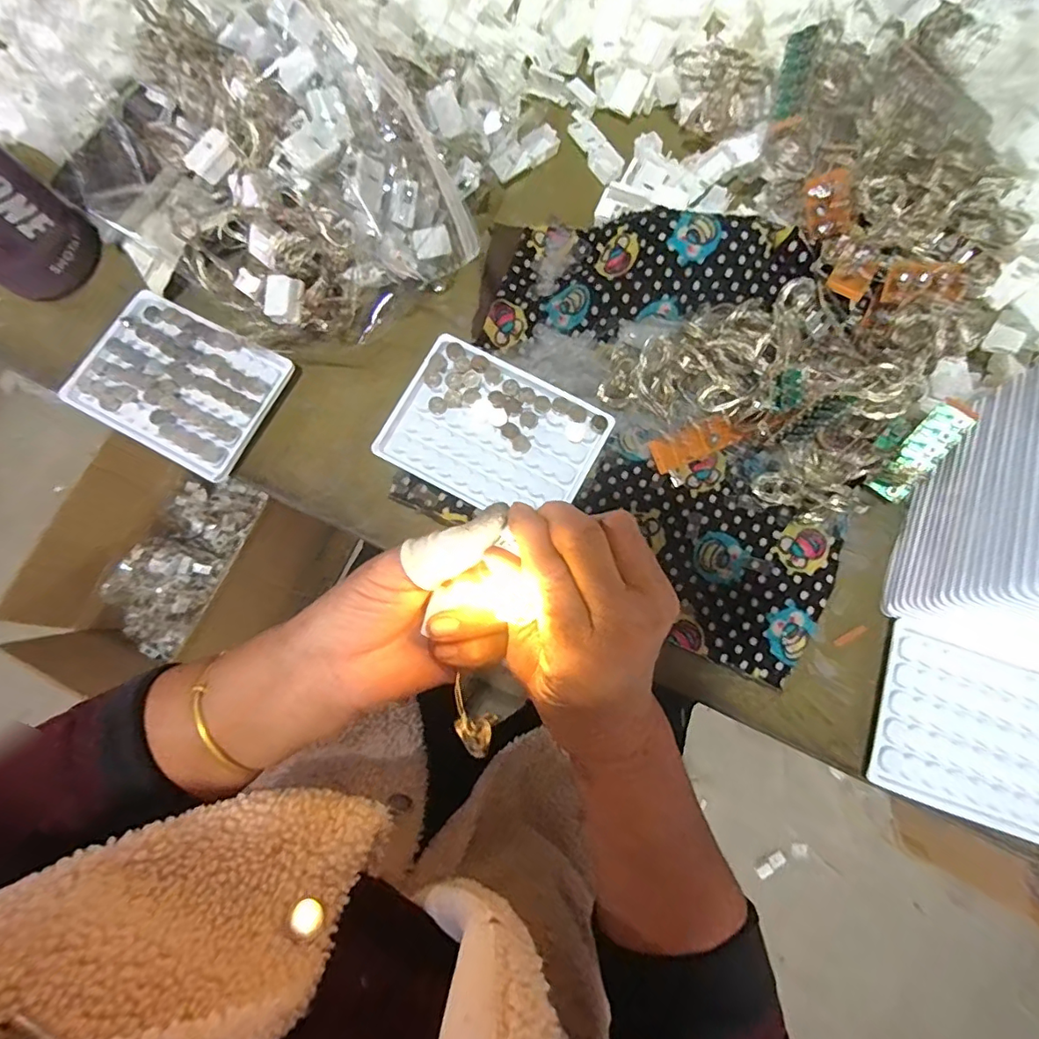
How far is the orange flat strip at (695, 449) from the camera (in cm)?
33.8
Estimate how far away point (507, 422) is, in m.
0.338
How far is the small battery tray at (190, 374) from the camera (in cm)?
36.2
